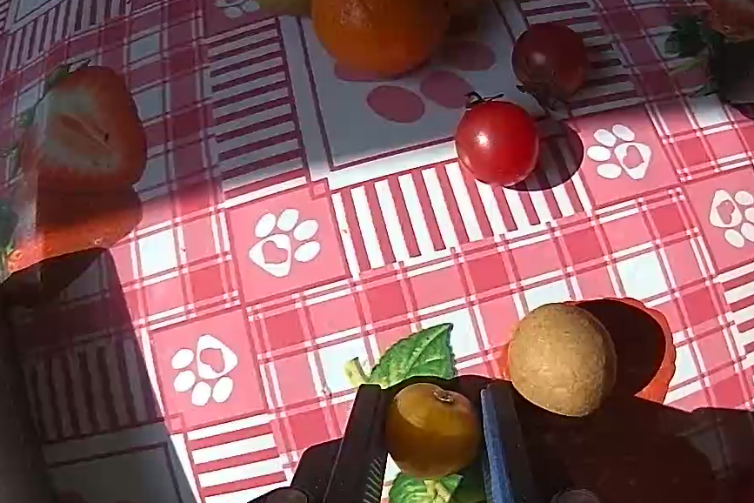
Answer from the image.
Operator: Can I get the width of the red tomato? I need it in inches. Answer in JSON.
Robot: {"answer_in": 0.9}
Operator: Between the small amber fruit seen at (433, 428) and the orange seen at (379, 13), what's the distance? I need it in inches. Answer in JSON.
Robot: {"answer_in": 4.0}
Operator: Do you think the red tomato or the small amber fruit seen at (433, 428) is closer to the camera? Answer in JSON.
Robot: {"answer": "small amber fruit"}
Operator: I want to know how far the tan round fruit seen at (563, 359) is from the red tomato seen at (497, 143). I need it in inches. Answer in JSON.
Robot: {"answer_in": 2.1}
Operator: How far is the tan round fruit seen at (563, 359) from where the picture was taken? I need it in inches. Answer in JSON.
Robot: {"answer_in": 4.5}
